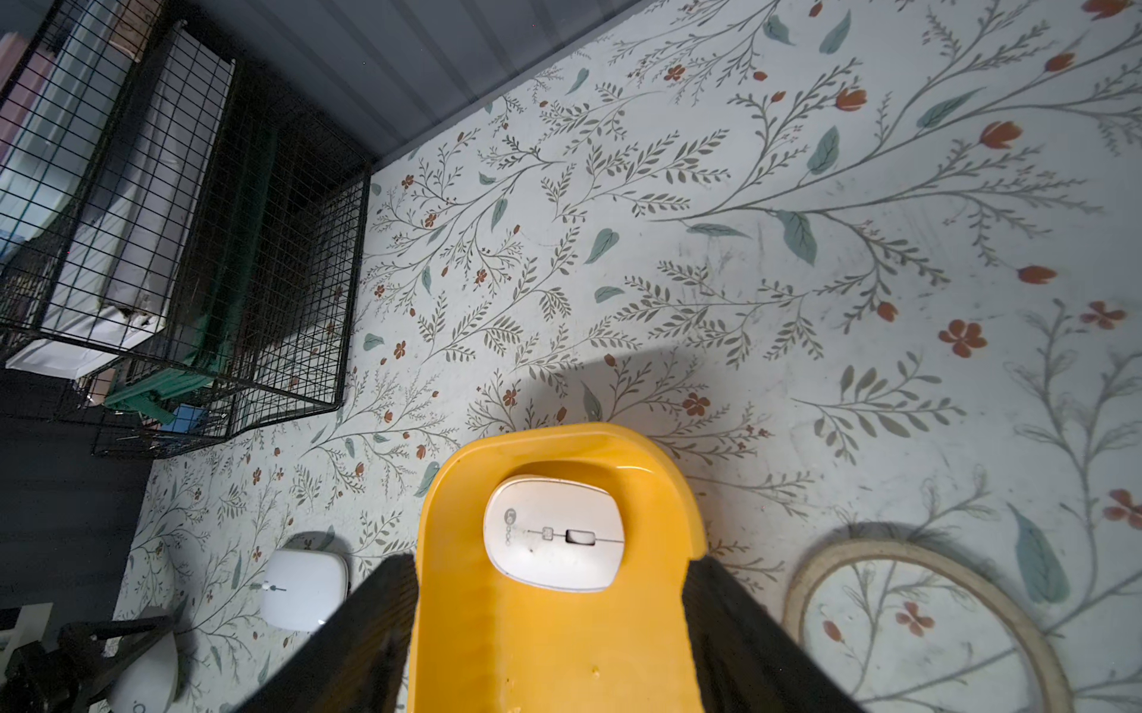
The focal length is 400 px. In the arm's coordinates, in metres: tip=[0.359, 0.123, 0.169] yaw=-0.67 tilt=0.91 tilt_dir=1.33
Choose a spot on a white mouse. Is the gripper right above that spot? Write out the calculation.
White mouse: at (553, 523)
Where the gripper would land: (687, 534)
Gap right in the image ≈ -0.071 m
Gap up in the image ≈ 0.005 m
Image right, in the arm's axes = (cos(yaw), sin(yaw)) = (cos(-0.67), sin(-0.67)) = (0.784, -0.621)
Image up, in the arm's axes = (-sin(yaw), cos(yaw)) = (0.621, 0.784)
Move = gap right × image right + gap up × image up = -0.071 × (0.784, -0.621) + 0.005 × (0.621, 0.784) = (-0.053, 0.048) m
New position = tip + move = (0.359, 0.123) + (-0.053, 0.048) = (0.306, 0.171) m
Length of the move = √((-0.053)² + 0.048²) = 0.072 m
Lined up (within 0.02 m)? 0.072 ≥ 0.02, so no
